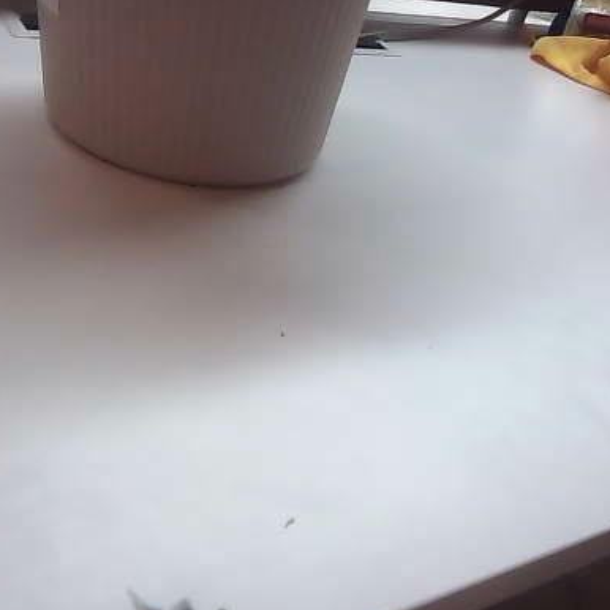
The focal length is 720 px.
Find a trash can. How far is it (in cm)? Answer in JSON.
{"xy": [207, 65], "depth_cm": 38.9}
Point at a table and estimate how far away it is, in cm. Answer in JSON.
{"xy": [233, 367], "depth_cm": 31.5}
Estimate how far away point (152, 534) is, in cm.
24.1
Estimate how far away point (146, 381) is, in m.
0.297
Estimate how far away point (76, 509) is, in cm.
24.3
